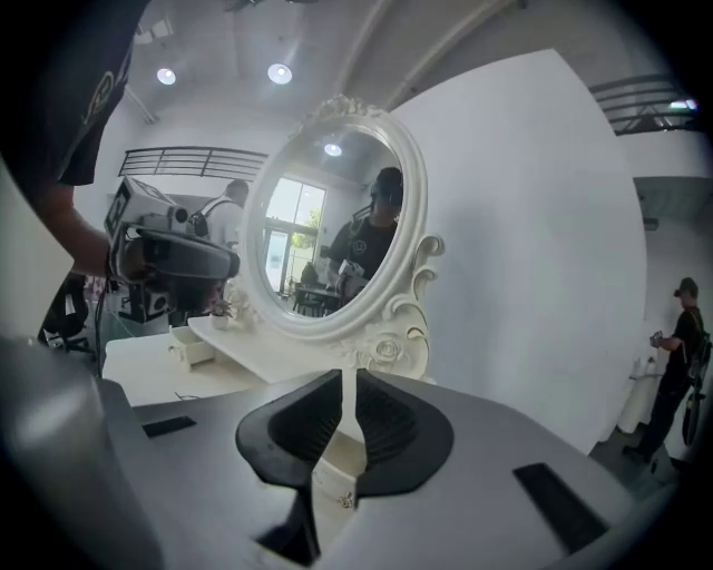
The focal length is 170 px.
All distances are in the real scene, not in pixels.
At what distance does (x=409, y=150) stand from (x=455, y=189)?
0.214m

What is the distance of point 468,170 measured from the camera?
0.409 meters

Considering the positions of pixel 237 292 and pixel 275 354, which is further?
pixel 237 292

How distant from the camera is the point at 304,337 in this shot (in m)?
0.379

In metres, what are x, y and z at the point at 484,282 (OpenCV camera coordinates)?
(0.337, -0.005, 0.378)

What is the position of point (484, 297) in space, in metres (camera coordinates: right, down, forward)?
(0.335, 0.035, 0.374)

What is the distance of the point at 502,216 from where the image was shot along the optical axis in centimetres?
35.9

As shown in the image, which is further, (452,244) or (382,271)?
(452,244)

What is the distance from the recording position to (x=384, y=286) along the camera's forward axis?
0.317 meters

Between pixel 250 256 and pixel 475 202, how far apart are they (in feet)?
2.289

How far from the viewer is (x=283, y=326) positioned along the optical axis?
40.2cm

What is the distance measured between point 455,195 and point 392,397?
1.811 feet

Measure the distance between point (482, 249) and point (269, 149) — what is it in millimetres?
4839

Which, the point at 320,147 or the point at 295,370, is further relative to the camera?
the point at 320,147

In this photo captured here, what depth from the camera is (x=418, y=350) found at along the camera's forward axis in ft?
0.974

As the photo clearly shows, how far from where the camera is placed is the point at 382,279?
0.318 m

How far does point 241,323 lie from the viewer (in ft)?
1.597

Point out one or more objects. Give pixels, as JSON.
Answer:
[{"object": "oval mirror", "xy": [324, 234]}]
